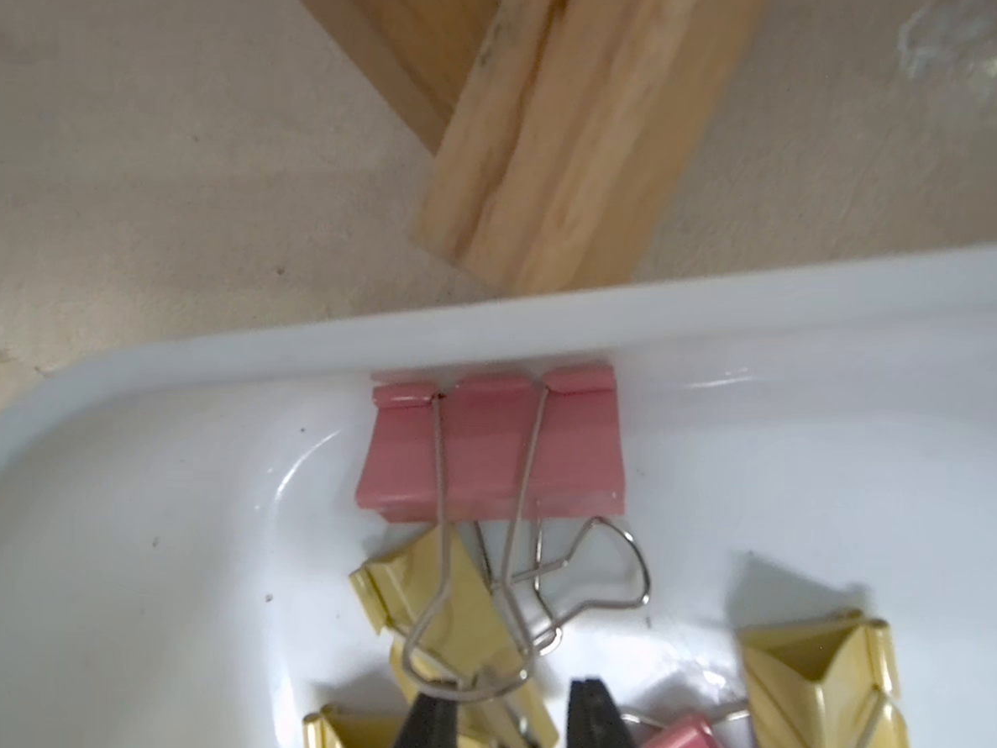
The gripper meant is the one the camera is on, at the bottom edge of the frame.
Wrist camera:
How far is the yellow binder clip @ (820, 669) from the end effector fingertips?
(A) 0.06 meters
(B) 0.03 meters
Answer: (A)
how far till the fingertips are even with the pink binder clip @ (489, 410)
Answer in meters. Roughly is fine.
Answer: 0.03 meters.
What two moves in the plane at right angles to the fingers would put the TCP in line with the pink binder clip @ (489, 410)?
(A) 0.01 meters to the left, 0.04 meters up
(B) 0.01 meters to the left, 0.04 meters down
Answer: (A)
